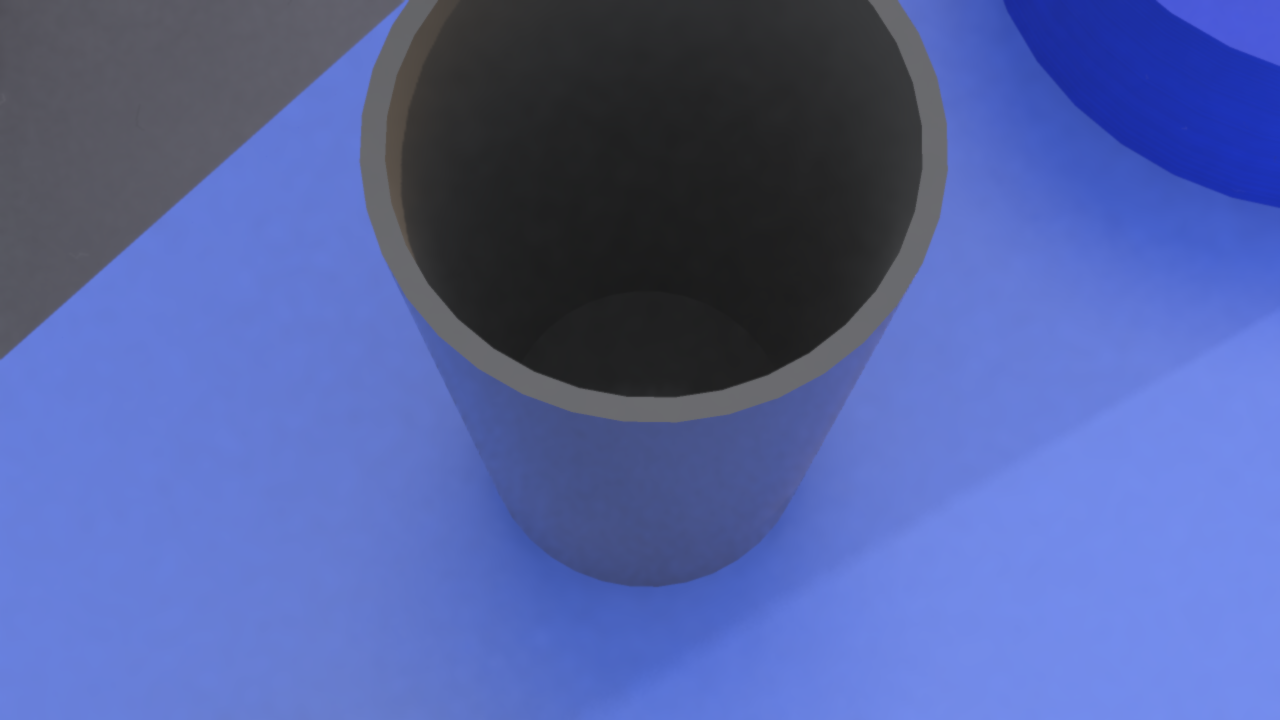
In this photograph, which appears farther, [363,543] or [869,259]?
[363,543]

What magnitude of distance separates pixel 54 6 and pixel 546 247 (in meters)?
0.400

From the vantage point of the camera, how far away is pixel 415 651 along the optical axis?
1.534ft

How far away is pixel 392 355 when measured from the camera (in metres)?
0.483

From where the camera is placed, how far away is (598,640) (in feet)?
1.537

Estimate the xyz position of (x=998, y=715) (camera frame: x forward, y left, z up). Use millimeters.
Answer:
(465, -53, -53)

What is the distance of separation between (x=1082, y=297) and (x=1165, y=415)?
0.022 meters

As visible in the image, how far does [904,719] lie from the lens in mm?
465

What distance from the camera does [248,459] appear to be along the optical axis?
0.477 metres

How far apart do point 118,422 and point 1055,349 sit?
14.4 cm

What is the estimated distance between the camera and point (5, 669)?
46.6 cm

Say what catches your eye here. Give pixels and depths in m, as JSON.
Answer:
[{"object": "cup", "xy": [652, 248], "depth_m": 0.469}]

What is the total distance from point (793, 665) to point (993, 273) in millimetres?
70

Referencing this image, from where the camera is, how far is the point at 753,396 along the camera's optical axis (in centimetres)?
36.2

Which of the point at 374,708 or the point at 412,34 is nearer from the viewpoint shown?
the point at 412,34

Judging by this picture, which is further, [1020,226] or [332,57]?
[332,57]

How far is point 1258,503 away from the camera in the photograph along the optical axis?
476 millimetres

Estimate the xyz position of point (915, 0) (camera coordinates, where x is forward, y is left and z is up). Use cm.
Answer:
(50.3, -4.4, 5.7)
